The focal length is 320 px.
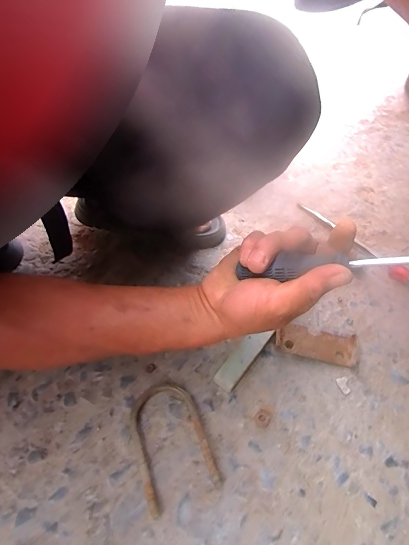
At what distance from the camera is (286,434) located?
36.7 centimetres

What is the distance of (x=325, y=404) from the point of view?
389 millimetres

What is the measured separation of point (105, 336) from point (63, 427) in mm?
178

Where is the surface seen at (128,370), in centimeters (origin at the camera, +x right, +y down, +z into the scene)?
(-10.1, 13.1, 42.6)

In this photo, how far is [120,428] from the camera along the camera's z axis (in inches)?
14.75

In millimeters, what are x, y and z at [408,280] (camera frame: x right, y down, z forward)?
(328, 13, 512)

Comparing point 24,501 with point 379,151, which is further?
point 379,151

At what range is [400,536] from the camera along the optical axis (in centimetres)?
30.2

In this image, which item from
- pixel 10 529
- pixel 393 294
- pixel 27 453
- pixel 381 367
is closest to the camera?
pixel 10 529

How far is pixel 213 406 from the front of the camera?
0.389m

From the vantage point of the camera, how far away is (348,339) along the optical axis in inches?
17.44

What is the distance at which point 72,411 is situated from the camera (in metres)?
0.392

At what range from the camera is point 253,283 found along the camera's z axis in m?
0.270

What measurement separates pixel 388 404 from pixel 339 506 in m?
0.133

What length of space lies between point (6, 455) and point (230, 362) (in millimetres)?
275

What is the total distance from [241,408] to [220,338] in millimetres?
139

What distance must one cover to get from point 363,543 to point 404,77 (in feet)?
4.583

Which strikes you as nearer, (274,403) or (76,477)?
(76,477)

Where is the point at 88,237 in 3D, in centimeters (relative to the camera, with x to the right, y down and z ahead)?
(-22.5, -6.9, 61.9)

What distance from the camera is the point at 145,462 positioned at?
1.119 feet

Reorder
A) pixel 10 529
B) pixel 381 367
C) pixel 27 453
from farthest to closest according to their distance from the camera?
pixel 381 367, pixel 27 453, pixel 10 529

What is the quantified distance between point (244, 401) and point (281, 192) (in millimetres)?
500
